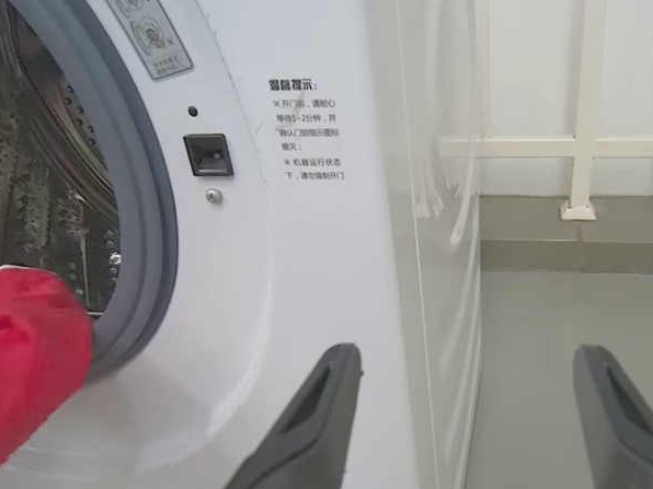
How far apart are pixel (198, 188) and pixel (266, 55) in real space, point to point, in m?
0.094 m

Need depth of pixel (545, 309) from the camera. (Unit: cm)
95.0 cm

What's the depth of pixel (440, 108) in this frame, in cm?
39.5 cm

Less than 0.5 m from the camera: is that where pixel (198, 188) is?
yes

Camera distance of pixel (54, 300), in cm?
39.7 cm

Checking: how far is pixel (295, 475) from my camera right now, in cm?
7.4 cm

